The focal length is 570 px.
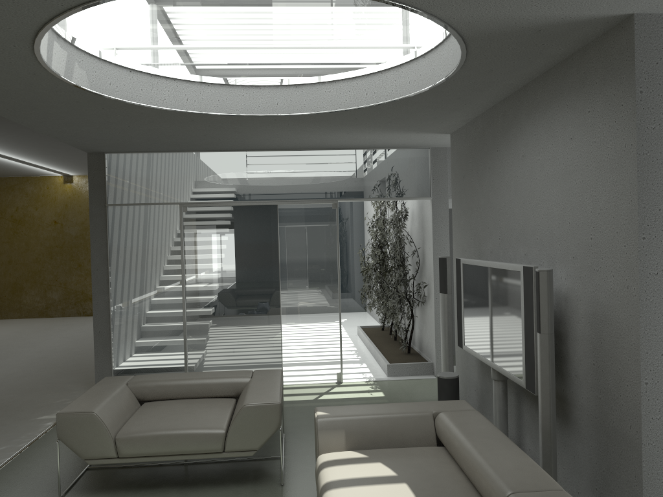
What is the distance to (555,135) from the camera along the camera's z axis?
3568 millimetres

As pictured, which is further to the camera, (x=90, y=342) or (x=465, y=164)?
(x=90, y=342)

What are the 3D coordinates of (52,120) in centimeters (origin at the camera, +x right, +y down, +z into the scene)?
(-230, -105, 473)

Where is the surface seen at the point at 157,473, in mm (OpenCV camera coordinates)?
(-1259, 1630, 4159)

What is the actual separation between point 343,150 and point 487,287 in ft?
9.72

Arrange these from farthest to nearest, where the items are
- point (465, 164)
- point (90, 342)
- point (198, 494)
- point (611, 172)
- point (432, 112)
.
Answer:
point (90, 342), point (465, 164), point (432, 112), point (198, 494), point (611, 172)

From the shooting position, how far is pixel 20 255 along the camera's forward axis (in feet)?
43.6

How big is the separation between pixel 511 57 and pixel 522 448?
275 centimetres

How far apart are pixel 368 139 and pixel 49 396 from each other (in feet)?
14.8

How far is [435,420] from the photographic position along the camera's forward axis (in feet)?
11.6

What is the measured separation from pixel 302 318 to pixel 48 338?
6.19 meters

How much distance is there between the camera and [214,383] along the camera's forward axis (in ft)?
15.0

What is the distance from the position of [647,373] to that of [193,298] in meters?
4.83

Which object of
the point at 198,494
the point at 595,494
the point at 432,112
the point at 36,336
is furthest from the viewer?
the point at 36,336

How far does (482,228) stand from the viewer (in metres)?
4.97

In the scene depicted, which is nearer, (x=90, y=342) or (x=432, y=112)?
(x=432, y=112)

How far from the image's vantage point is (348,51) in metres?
4.02

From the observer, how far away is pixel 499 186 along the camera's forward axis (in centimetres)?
455

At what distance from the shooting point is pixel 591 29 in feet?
9.64

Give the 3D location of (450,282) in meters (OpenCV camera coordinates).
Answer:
(1.10, 0.31, 5.31)

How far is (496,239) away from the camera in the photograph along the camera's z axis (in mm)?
4648

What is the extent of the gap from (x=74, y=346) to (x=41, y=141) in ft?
11.0
